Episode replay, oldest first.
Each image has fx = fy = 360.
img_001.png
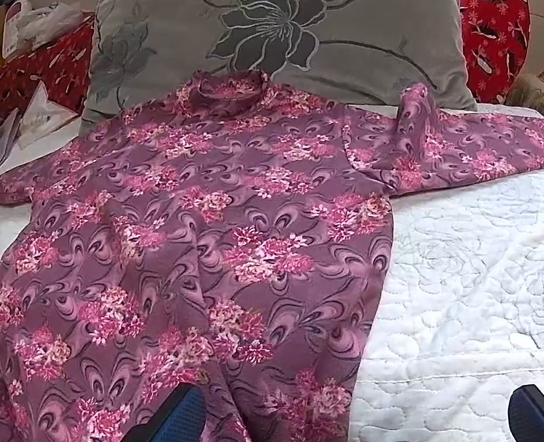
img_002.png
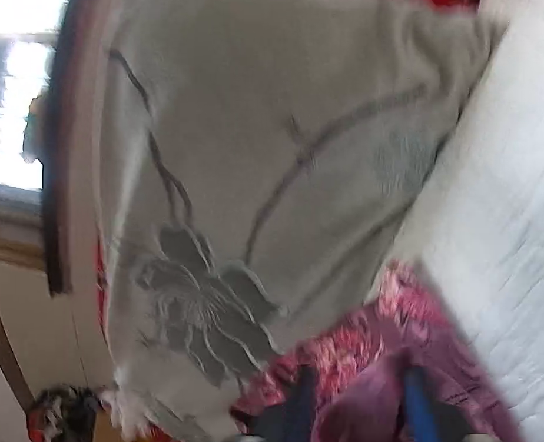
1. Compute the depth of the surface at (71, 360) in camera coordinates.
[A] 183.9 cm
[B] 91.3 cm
[B] 91.3 cm
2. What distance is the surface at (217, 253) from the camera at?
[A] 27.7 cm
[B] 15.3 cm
[A] 27.7 cm
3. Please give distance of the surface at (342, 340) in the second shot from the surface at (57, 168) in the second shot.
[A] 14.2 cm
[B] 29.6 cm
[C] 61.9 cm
[C] 61.9 cm
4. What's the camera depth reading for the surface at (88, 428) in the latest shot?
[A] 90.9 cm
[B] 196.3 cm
[A] 90.9 cm
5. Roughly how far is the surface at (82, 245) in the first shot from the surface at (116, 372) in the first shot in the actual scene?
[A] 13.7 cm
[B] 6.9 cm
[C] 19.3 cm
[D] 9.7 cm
[A] 13.7 cm
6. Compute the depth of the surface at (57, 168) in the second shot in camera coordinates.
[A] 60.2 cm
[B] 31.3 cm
[A] 60.2 cm
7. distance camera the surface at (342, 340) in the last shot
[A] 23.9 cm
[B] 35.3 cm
[A] 23.9 cm
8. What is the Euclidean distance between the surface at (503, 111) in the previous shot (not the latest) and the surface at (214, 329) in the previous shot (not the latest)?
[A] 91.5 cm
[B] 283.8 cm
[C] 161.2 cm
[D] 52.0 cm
[D] 52.0 cm
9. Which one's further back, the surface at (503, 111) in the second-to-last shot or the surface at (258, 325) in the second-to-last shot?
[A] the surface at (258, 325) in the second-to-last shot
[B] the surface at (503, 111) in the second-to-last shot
[B] the surface at (503, 111) in the second-to-last shot
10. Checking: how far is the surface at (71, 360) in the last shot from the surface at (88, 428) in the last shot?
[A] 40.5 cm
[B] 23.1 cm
[B] 23.1 cm
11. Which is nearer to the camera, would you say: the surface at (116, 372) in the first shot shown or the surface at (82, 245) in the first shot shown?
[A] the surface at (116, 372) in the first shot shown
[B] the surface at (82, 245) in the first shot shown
[A] the surface at (116, 372) in the first shot shown
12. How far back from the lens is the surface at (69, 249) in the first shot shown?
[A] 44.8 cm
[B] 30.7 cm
[B] 30.7 cm
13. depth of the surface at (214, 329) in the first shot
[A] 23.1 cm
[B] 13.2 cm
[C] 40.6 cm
[A] 23.1 cm
